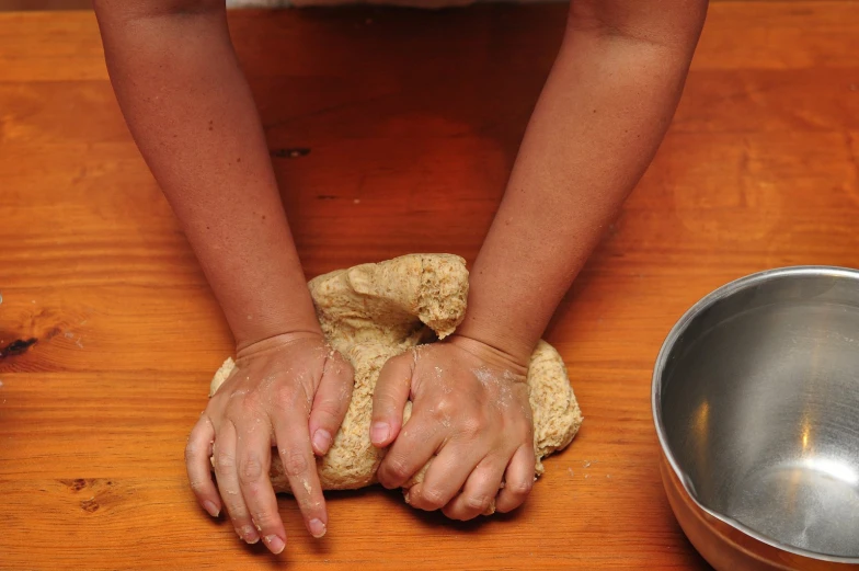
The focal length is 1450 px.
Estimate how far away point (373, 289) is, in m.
1.054
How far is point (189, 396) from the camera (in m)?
1.110
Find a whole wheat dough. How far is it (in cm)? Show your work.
Pixel: (398, 327)
Edges: (227, 360), (569, 383)
Apparent size = √((569 − 227)² + (383 − 360)²) = 343 px
True size ≈ 25.0 cm
Distance = focal length × true size ÷ apparent size = 1450 × 25.0 ÷ 343 = 105.7 cm
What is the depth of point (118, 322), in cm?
116.0
